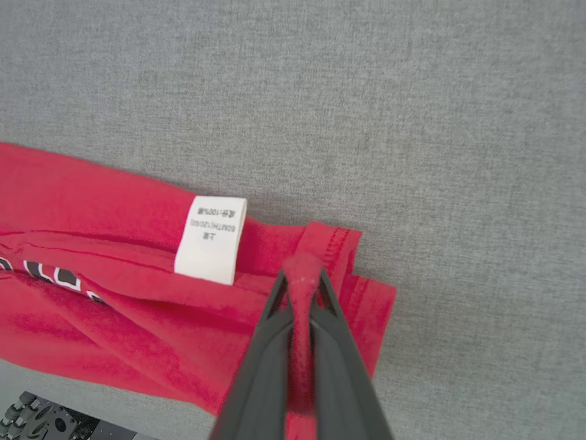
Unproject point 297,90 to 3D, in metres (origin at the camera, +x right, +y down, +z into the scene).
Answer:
(0.002, -0.059, 0.143)

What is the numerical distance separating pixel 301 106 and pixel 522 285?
0.125 m

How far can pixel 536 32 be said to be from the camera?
0.403ft

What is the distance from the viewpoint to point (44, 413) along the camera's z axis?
0.442 metres

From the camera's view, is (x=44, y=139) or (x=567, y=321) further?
(x=44, y=139)

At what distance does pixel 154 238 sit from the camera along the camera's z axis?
15.1cm

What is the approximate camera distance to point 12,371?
0.690ft

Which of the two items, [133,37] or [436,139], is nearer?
[436,139]

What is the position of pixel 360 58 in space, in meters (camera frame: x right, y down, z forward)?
(0.030, -0.071, 0.137)

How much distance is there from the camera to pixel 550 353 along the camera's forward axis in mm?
123

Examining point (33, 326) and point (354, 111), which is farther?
point (33, 326)

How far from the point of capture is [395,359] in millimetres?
137

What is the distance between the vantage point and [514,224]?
0.124 metres

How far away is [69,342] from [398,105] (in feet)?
0.727

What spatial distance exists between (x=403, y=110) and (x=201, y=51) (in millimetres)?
102

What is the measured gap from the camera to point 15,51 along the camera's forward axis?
7.37 inches

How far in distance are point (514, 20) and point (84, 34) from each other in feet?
0.705

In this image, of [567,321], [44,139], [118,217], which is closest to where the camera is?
[567,321]

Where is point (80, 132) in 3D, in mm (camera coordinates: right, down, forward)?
(-119, -49, 172)

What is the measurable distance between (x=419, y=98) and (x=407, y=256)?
6.8cm

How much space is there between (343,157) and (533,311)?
0.350 feet

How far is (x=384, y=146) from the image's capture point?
134mm

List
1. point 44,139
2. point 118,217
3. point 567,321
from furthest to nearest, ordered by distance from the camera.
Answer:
1. point 44,139
2. point 118,217
3. point 567,321
